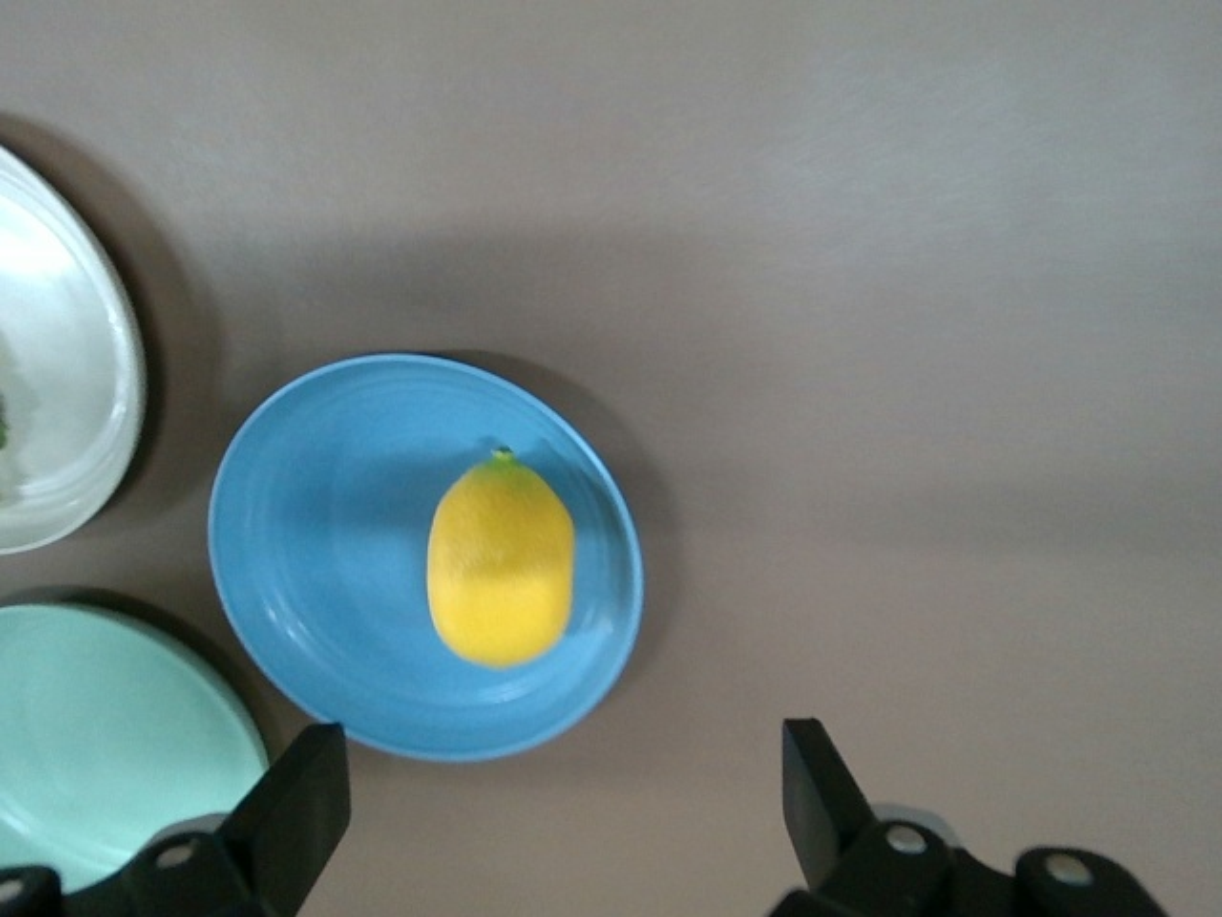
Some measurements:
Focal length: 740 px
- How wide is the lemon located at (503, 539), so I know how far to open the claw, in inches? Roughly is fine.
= 2
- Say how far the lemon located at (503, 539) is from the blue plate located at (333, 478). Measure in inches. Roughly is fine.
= 4
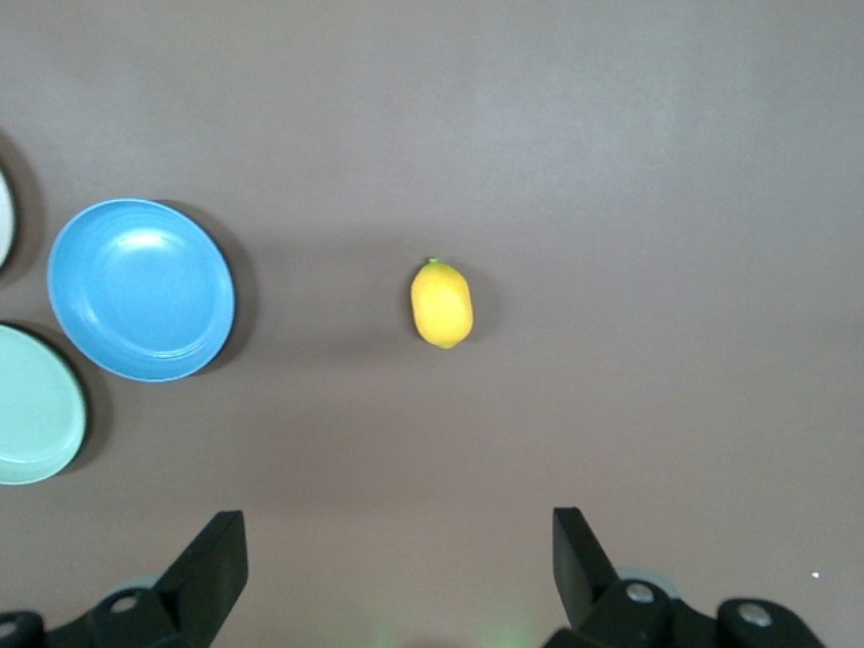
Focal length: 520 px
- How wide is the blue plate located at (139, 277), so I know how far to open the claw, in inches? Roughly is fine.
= 8
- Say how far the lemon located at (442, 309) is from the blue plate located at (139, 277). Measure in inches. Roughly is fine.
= 14
